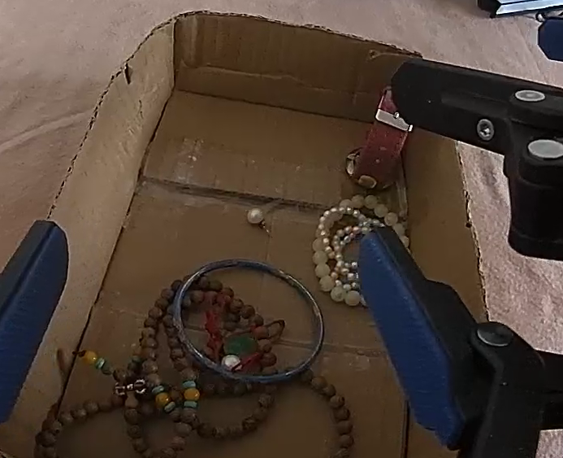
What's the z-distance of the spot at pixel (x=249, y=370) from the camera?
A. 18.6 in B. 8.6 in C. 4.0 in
B

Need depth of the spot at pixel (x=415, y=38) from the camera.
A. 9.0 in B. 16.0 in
B

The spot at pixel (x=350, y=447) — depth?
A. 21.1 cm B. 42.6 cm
A

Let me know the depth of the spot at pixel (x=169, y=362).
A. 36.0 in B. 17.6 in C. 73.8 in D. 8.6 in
D

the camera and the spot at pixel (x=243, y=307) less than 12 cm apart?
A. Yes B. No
B

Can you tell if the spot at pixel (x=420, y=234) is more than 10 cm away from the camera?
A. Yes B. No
A

